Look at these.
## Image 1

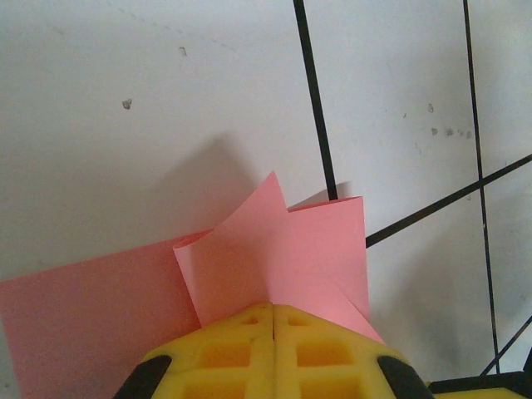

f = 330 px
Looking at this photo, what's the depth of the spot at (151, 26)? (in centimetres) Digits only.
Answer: 7.5
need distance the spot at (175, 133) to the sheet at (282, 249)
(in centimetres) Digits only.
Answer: 4.3
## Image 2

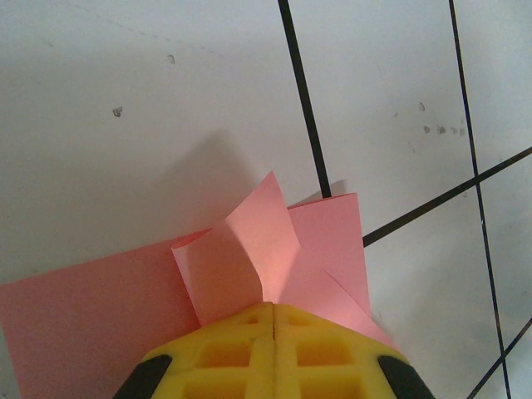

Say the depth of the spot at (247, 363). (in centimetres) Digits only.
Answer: 7.2
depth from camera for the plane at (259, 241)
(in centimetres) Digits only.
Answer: 9.0
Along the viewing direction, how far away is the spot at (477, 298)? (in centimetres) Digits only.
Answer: 16.4
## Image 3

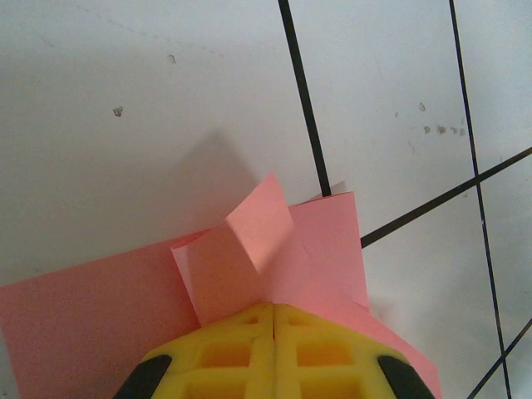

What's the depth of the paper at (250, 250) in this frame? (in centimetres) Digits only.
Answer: 8.6
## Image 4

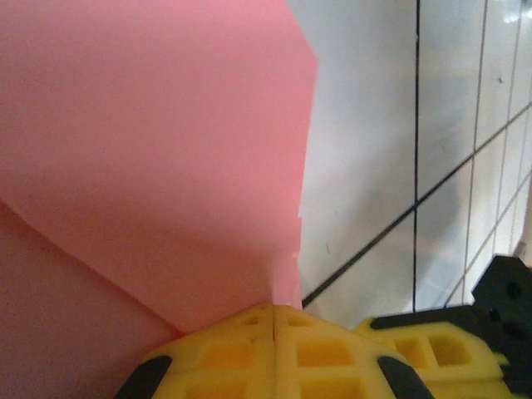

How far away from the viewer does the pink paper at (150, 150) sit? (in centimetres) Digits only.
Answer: 6.3
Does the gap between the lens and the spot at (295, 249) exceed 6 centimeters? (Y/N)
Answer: Y
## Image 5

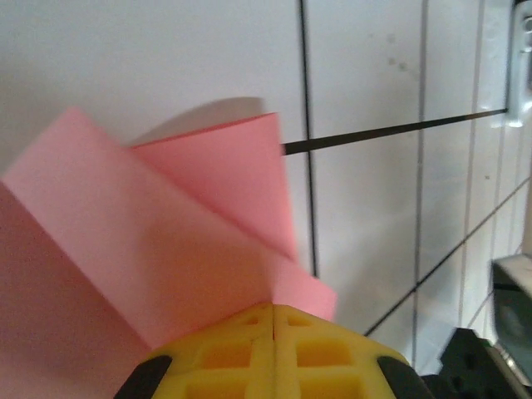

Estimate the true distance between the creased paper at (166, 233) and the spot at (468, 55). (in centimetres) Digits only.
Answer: 24.5
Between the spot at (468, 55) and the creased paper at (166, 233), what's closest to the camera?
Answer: creased paper at (166, 233)
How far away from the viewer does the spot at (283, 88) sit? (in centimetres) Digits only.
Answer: 10.5
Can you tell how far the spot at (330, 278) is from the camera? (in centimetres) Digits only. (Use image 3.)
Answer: 10.4
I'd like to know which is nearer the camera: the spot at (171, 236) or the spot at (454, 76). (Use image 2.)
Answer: spot at (171, 236)
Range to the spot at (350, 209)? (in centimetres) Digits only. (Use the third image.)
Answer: 11.1
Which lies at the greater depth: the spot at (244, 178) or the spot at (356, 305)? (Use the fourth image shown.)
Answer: spot at (356, 305)
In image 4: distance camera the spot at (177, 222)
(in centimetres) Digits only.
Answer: 6.9
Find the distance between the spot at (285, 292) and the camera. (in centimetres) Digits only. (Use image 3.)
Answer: 9.2
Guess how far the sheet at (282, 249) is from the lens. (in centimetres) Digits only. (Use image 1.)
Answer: 9.5
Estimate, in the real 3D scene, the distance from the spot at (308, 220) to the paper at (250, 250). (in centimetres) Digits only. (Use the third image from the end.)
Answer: 2.4
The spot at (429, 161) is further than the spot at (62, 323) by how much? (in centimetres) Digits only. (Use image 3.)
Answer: 7.2
